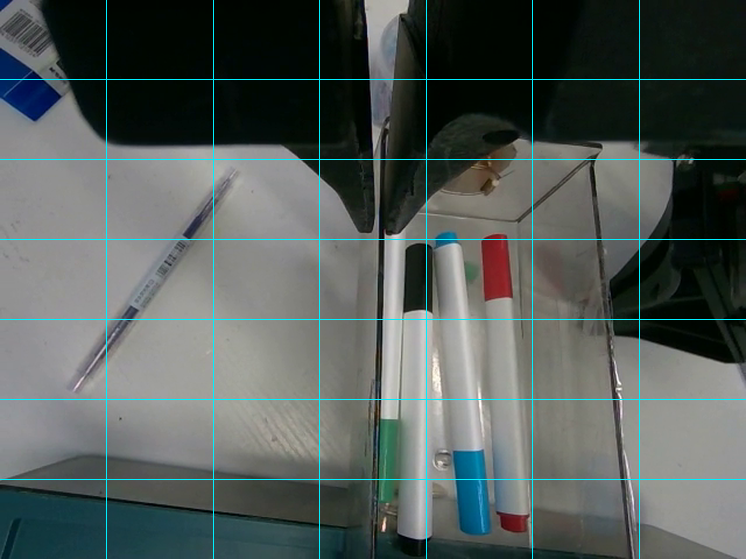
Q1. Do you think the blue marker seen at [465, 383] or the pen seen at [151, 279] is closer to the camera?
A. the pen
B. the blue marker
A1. B. the blue marker

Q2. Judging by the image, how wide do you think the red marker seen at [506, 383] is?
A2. 12 mm

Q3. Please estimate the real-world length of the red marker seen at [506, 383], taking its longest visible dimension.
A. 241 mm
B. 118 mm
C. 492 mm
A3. B. 118 mm

